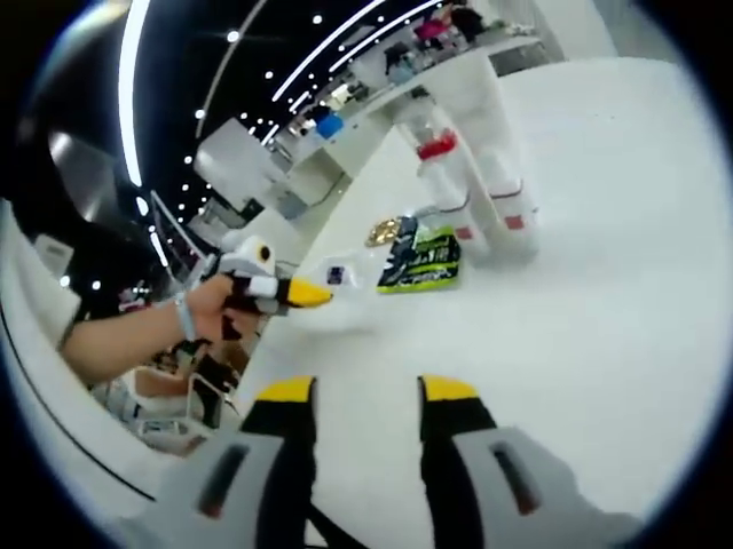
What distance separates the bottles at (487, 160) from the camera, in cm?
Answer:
15.2 centimeters or so.
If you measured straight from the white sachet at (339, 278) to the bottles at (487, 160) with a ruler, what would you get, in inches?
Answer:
Around 7.5 inches, point to point.
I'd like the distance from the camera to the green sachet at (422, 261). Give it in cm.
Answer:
About 29.8 centimeters from the camera.
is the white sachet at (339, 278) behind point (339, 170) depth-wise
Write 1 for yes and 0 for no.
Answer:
0
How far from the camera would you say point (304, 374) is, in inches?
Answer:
Approximately 12.4 inches.
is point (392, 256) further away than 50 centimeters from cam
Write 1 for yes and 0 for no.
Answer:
0
